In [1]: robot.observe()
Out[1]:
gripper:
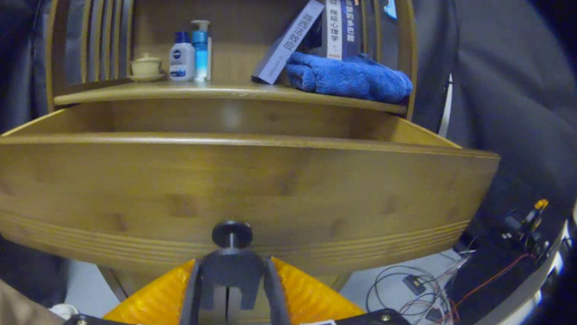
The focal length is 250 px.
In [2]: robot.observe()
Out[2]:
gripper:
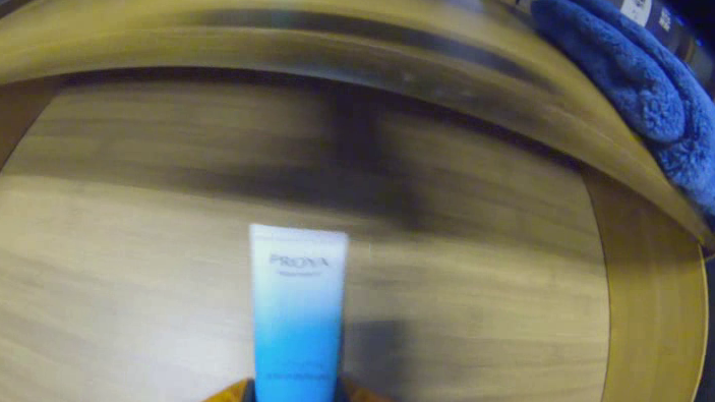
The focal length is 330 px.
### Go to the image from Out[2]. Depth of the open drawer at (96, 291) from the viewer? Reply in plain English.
Depth: 12.7 centimetres.

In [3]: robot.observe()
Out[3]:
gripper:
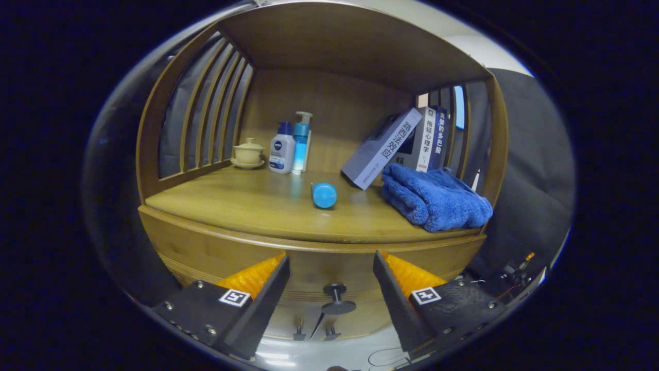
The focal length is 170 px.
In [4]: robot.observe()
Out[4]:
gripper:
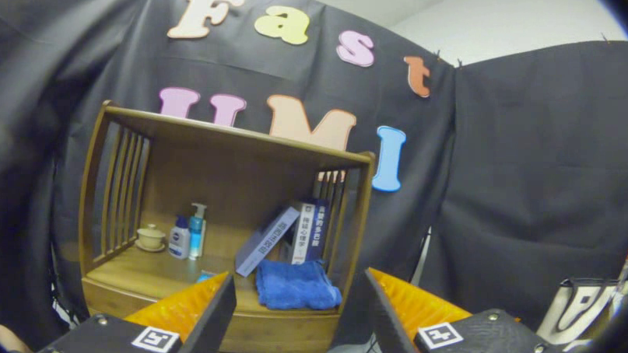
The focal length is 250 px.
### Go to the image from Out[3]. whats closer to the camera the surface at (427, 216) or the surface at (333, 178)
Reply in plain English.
It looks like the surface at (427, 216) is nearer.

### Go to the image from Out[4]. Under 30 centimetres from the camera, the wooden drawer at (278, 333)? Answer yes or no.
no

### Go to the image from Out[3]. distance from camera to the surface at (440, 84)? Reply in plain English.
Roughly 30.0 centimetres.

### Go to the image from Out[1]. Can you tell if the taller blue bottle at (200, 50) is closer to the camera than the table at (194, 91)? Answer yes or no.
no

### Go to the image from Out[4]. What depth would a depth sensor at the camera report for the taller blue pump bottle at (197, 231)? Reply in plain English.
The taller blue pump bottle at (197, 231) sits about 66.0 centimetres away.

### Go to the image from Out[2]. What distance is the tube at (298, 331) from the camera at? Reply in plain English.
Close to 10.5 centimetres.

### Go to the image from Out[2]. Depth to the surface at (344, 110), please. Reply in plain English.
I'd estimate 22.6 centimetres.

